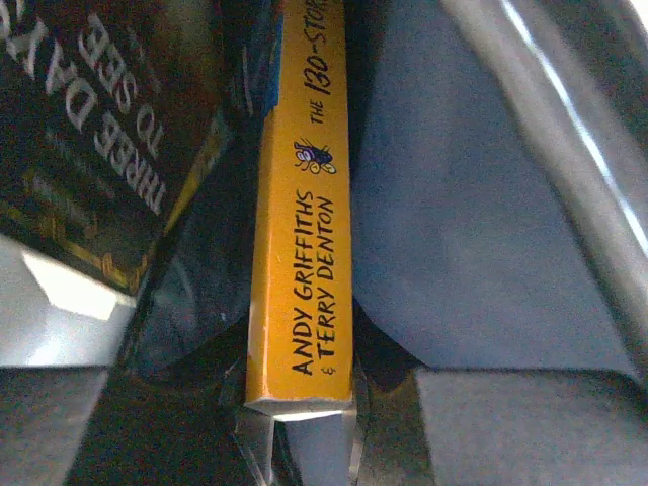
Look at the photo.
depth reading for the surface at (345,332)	8.5 centimetres
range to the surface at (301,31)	10.6 centimetres
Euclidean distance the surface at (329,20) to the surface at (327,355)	9.2 centimetres
